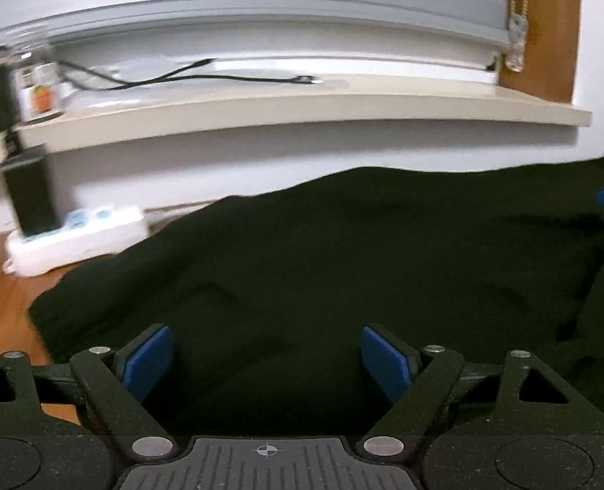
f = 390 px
**Question:** Can you estimate how far the jar at [36, 76] is from pixel [234, 75]? Use cm.
**Answer:** Approx. 20.2 centimeters

**Question:** Which is at less depth: the beige sill at [312, 108] or the black adapter at [30, 192]?
**Answer:** The black adapter

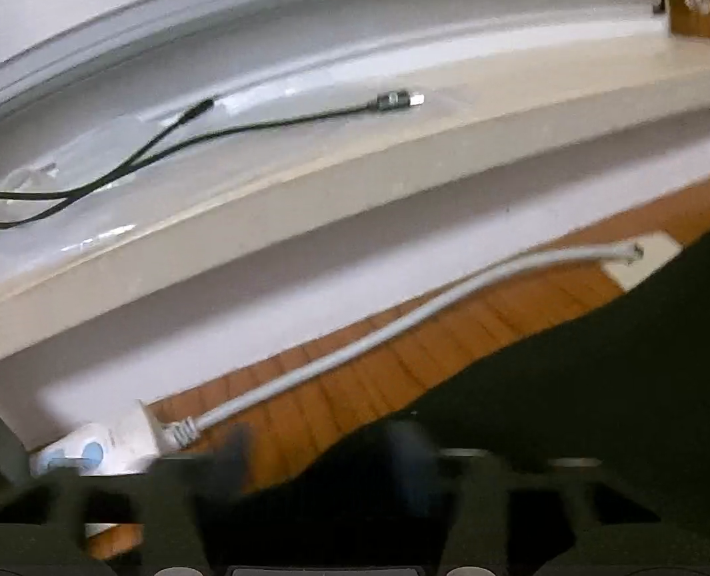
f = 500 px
**Question:** Can you estimate how far the windowsill at [381, 177] is from the white power strip at [101, 450]? Use cm.
**Answer:** Approx. 18.3 centimeters

**Question:** Which is at less depth: pixel [246, 104] or the white power strip at [101, 450]?
**Answer:** The white power strip at [101, 450]

